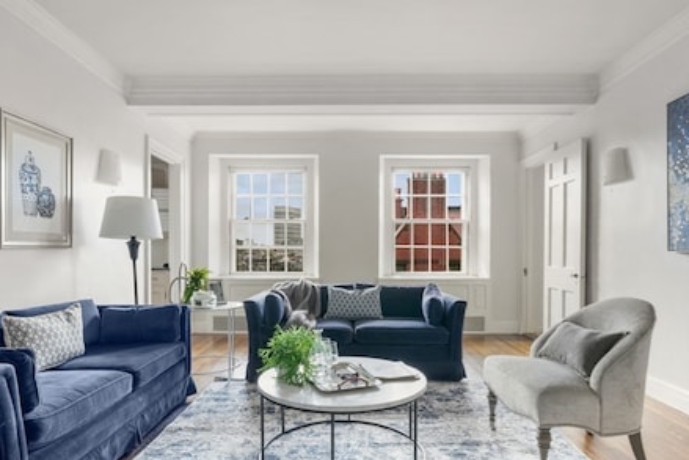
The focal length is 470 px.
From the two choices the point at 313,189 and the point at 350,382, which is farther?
the point at 313,189

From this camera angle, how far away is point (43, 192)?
319 centimetres

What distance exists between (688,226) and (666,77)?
1103mm

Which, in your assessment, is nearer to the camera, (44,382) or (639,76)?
(44,382)

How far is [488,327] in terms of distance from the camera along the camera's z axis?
583 centimetres

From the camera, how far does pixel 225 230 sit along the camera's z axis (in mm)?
6188

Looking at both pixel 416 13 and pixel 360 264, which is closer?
pixel 416 13

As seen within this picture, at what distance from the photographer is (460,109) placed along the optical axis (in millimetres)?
4425

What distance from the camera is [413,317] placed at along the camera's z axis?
14.2ft

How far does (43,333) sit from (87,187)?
1615mm

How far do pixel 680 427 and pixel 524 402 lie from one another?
135 centimetres

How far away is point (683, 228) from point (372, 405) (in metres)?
2.52

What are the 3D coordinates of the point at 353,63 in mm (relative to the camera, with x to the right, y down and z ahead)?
(81, -1369, 3993)

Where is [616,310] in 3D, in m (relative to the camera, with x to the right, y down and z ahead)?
(1.50, 0.45, 2.54)

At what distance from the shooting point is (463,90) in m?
4.29

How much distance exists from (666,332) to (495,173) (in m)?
3.00

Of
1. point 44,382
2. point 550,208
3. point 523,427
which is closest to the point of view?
point 44,382

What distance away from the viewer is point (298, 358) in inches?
85.2

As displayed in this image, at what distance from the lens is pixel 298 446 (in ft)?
8.16

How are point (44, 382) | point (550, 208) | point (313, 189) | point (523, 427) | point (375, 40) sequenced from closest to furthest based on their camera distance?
point (44, 382) → point (523, 427) → point (375, 40) → point (550, 208) → point (313, 189)

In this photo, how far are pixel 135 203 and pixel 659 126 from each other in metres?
3.92

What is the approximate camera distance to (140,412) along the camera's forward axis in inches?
102

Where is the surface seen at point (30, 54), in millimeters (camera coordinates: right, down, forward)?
(-2021, -1122, 3129)
